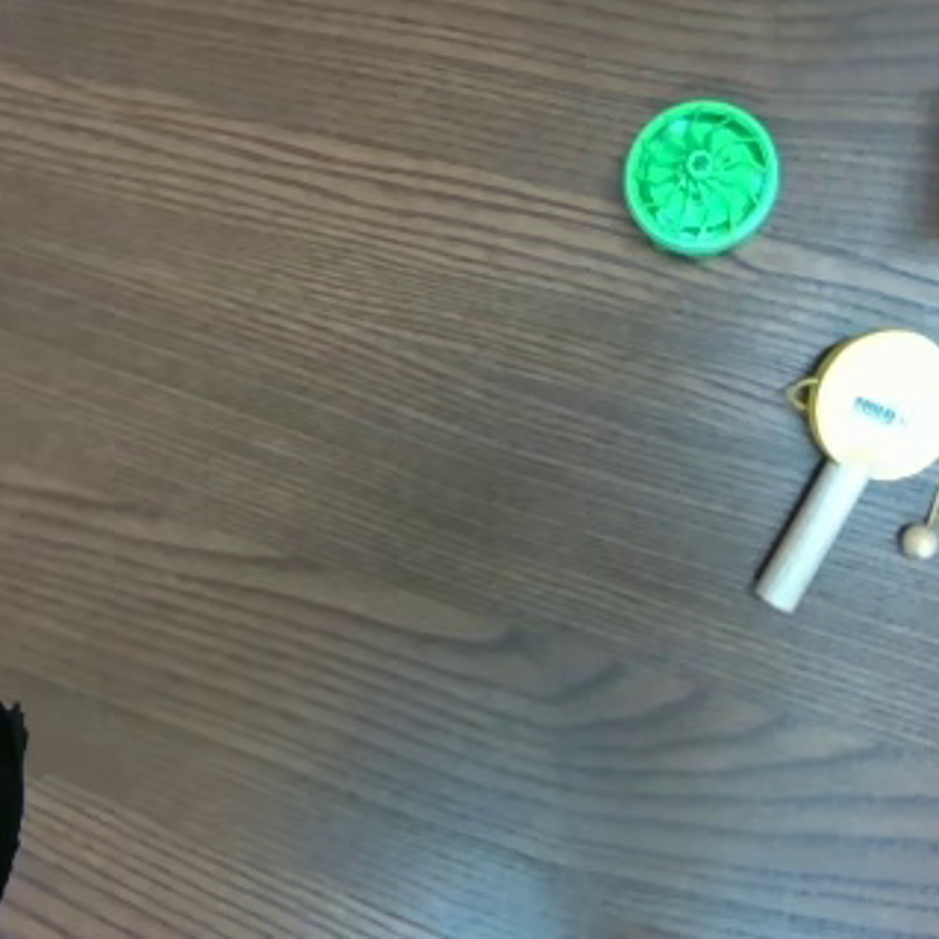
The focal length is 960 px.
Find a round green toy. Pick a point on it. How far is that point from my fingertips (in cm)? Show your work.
Where the fingertips would meet: pixel (486, 750), depth ≈ 9.5 cm
Round green toy: pixel (704, 157), depth ≈ 32.0 cm
Forward = object depth - fingertip depth = 32.0 - 9.5 = 22.5 cm
Right of the fingertips ≈ 7.1 cm
Down from the fingertips ≈ -11.9 cm
Straight-line distance = √(forward² + right² + down²) = √(22.5² + 7.1² + (-11.9)²) = 26.4 cm
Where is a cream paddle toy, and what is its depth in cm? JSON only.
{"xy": [881, 398], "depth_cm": 31.5}
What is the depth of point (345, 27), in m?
0.375
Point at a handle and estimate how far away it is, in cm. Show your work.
Pixel: (840, 481)
Opposite edges: (770, 605), (849, 467)
Size in the image = √((849 - 770)² + (605 - 467)²) = 159 px
Actual size ≈ 5.3 cm
Distance from the camera = focal length · actual size / size in the image = 960 · 5.3 / 159 = 32.0 cm
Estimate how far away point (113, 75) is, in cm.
39.5
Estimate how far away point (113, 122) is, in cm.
39.4
